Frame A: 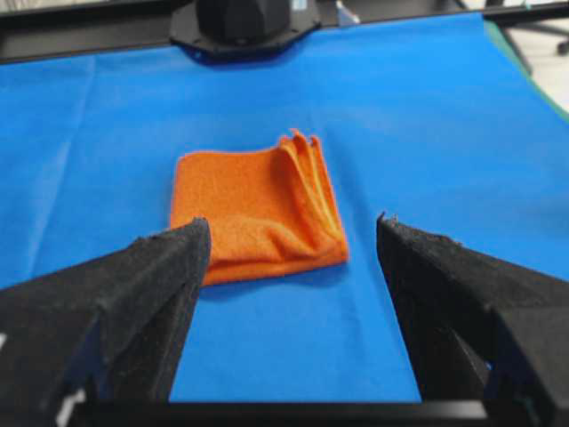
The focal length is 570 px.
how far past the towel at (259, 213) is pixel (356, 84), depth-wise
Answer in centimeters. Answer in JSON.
{"result_cm": 18.4}

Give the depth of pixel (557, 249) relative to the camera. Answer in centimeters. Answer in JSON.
{"result_cm": 44.7}

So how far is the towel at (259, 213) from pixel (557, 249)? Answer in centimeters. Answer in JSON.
{"result_cm": 24.2}

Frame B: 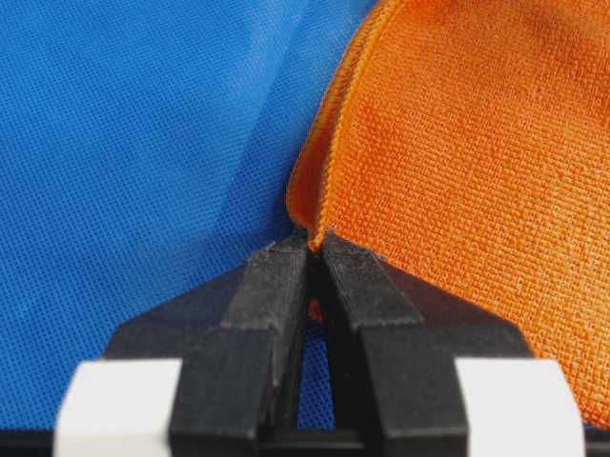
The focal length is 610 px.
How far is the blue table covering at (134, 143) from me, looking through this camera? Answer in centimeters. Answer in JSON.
{"result_cm": 18.0}

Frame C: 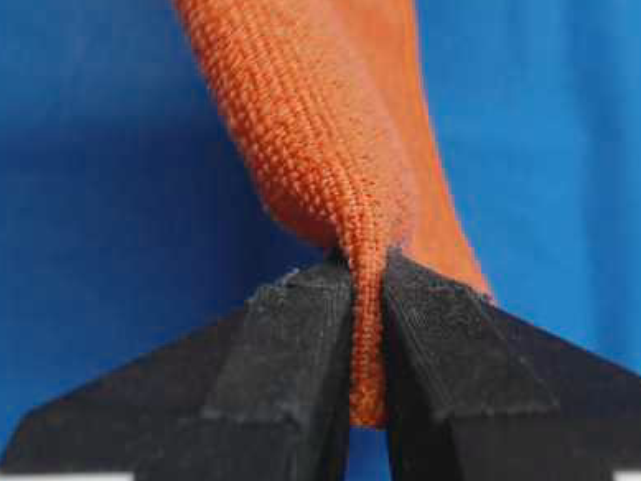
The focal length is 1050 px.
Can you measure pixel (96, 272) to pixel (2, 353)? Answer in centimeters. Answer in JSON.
{"result_cm": 3.5}

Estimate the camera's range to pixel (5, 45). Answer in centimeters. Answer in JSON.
{"result_cm": 33.8}

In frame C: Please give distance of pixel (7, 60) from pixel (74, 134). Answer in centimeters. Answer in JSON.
{"result_cm": 3.6}

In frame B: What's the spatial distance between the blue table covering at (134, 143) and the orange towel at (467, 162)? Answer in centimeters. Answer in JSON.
{"result_cm": 9.8}

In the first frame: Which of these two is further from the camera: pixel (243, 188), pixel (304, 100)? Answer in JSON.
{"result": "pixel (304, 100)"}

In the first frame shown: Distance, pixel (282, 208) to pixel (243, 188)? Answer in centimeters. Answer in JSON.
{"result_cm": 5.0}

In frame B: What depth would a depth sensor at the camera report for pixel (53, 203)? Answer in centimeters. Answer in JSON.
{"result_cm": 17.3}

